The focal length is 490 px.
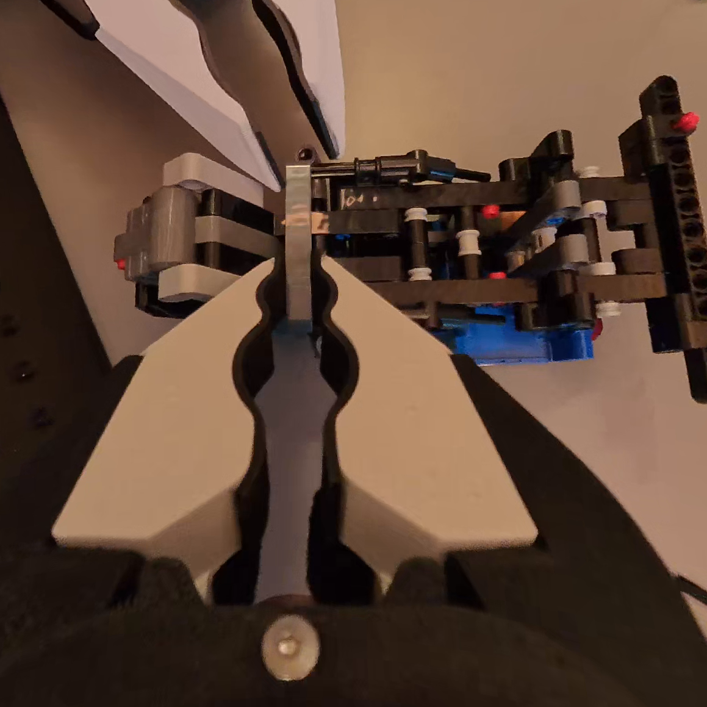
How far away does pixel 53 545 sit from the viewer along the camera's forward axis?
6.1 centimetres

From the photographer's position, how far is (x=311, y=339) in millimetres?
186

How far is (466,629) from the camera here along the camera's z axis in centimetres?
5.6

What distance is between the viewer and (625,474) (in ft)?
0.656

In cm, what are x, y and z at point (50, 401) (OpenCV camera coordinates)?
(-12.2, 1.8, 18.5)

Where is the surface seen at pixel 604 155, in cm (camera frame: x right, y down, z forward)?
(10.2, -8.4, 21.1)

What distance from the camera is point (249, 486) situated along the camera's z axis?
7.1cm

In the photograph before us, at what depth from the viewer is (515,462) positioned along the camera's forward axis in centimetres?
7.9

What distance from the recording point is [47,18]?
222mm

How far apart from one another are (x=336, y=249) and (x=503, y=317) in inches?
2.34

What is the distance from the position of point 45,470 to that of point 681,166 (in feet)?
0.601

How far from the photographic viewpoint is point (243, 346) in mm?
95

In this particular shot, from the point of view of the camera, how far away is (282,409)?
8.02 inches

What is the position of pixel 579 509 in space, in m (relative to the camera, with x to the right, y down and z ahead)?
(0.030, 0.021, 0.074)

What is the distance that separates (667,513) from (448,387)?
0.152m
